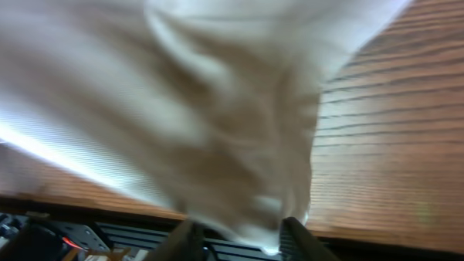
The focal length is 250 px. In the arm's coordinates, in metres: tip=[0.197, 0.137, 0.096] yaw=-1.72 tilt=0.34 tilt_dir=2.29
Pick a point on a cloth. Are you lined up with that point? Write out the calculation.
Cloth: pixel (157, 91)
Spot straight below the gripper: (274, 96)
Error right in the image ≈ -0.086 m
Error up in the image ≈ -0.005 m
Image right, in the arm's axes = (cos(yaw), sin(yaw)) = (cos(-1.72), sin(-1.72)) = (-0.149, -0.989)
Image up, in the arm's axes = (-sin(yaw), cos(yaw)) = (0.989, -0.149)
Move = error right · image right + error up · image up = -0.086 · (-0.149, -0.989) + (-0.005) · (0.989, -0.149) = (0.008, 0.086) m
Target = tip + move = (0.197, 0.137) + (0.008, 0.086) = (0.205, 0.223) m
Length of the move = √(0.008² + 0.086²) = 0.086 m
Lined up (within 0.02 m)? 0.086 ≥ 0.02, so no
